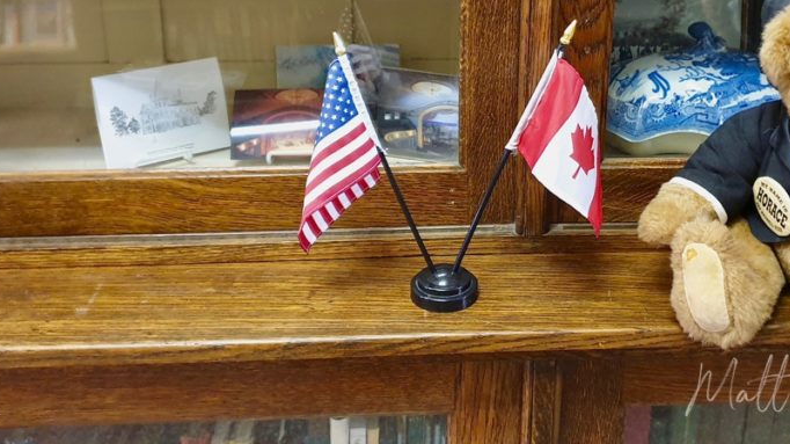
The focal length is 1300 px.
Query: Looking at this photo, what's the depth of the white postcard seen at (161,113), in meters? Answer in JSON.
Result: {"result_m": 1.34}
